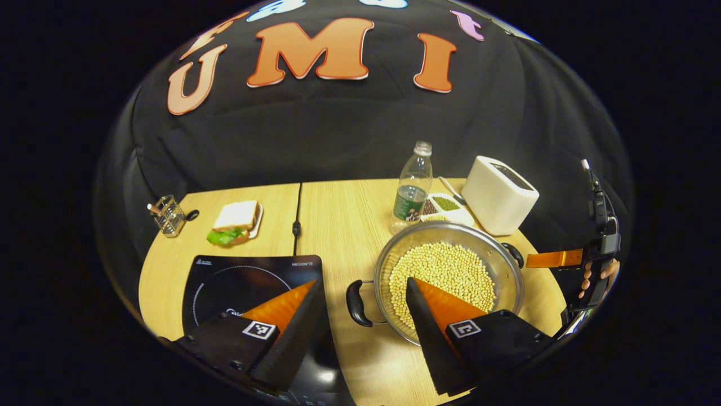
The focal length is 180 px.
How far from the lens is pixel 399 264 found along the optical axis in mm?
303

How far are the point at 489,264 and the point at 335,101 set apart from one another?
58.9cm

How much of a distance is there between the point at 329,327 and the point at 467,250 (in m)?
0.301

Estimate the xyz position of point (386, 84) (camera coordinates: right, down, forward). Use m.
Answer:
(0.074, -0.391, 0.399)

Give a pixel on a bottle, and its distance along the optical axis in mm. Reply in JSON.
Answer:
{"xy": [410, 192], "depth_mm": 313}

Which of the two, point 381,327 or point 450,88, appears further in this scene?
point 450,88

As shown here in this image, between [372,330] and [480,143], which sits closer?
[372,330]

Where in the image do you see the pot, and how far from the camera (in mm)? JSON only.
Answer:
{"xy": [448, 279], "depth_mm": 277}

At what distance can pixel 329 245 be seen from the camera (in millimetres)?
364

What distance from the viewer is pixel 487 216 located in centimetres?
37.0

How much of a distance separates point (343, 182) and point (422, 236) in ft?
1.114

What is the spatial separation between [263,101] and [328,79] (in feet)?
0.642

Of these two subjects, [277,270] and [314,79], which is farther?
[314,79]

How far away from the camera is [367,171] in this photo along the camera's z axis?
597 mm

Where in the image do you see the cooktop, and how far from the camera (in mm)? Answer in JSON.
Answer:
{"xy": [248, 279], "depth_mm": 223}

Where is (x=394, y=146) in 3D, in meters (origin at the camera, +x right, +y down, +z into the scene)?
(0.110, -0.212, 0.546)

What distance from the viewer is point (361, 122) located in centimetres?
47.6

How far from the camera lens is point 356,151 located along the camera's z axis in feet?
1.771

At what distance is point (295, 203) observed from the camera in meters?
0.467

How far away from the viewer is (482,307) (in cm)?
21.7
